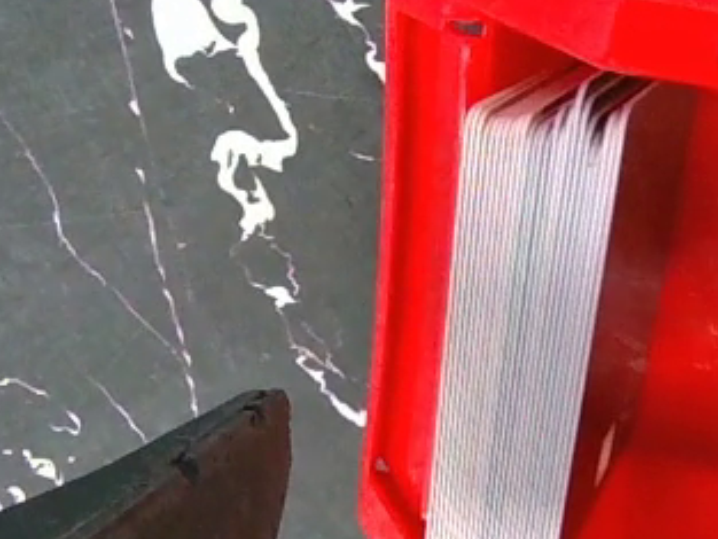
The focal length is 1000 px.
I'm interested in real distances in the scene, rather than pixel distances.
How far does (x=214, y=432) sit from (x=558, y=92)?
0.065 m

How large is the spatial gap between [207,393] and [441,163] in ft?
0.371

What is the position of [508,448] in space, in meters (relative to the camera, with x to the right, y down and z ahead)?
(0.024, 0.028, 0.156)

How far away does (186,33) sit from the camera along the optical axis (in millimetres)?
210

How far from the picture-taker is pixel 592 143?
0.132 metres

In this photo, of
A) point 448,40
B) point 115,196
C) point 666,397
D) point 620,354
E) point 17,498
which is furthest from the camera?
point 17,498

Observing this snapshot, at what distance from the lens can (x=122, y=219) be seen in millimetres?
233

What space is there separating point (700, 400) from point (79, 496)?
136 mm

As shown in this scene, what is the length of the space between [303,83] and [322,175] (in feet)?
0.063

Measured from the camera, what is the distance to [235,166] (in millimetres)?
218

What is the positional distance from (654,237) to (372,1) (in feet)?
0.230

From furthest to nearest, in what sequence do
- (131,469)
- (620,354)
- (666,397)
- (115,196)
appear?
(115,196) > (666,397) > (620,354) > (131,469)

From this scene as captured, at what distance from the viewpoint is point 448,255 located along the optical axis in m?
0.154

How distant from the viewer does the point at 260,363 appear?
237mm

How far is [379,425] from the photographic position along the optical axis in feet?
0.603

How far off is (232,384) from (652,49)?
0.521 ft

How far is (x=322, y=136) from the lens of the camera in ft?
0.685

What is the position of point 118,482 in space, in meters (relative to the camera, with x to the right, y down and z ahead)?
(-0.025, 0.023, 0.112)

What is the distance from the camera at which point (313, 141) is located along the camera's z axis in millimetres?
210

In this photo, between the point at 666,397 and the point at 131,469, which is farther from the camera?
the point at 666,397

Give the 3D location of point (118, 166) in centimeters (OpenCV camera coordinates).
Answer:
(-5.0, -2.2, 22.8)

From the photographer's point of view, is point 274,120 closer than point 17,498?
Yes

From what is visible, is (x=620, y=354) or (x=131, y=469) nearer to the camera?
(x=131, y=469)
